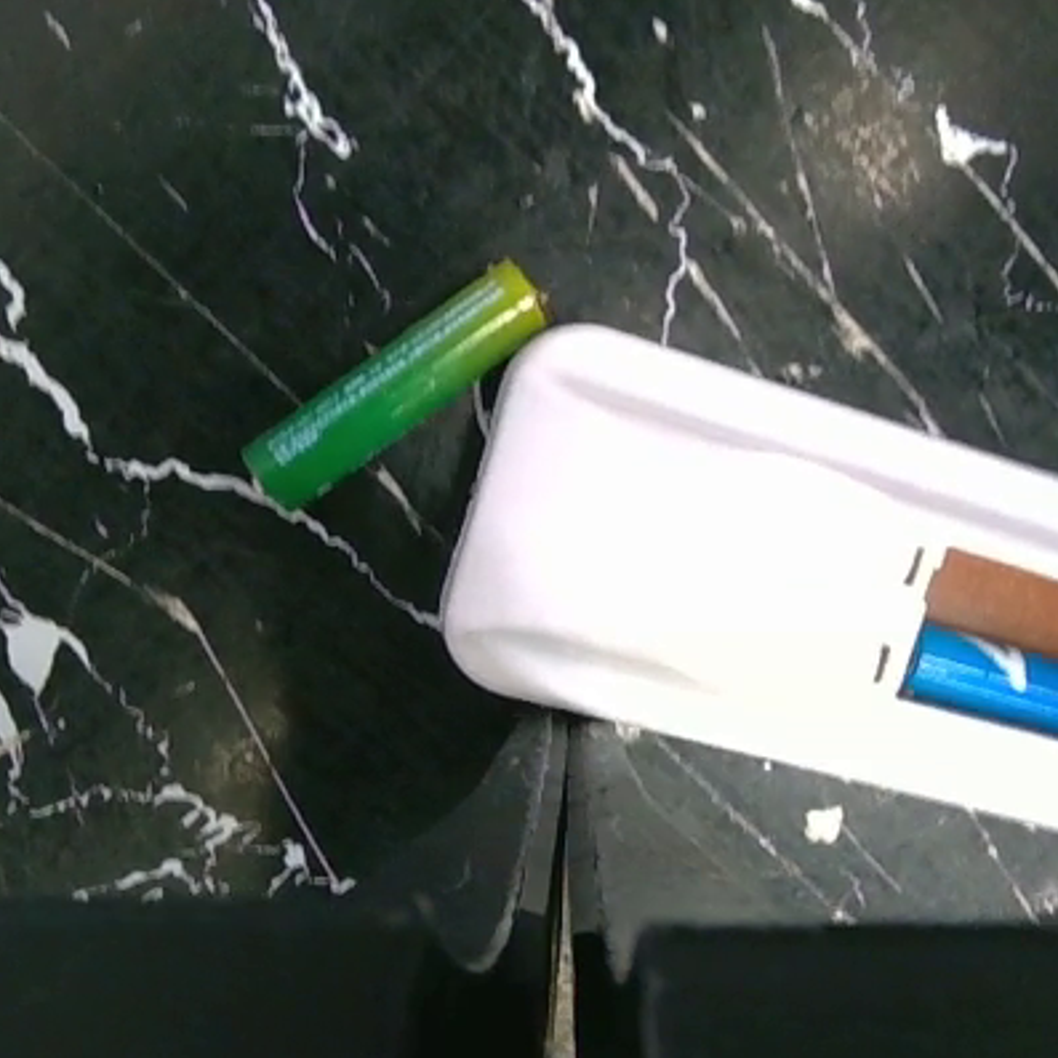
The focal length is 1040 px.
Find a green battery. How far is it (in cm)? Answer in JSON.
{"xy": [494, 315], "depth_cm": 13.1}
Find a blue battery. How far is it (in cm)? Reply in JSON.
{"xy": [974, 675], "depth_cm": 14.2}
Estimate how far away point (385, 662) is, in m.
0.15
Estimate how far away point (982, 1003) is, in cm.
3.2
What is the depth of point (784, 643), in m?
0.14
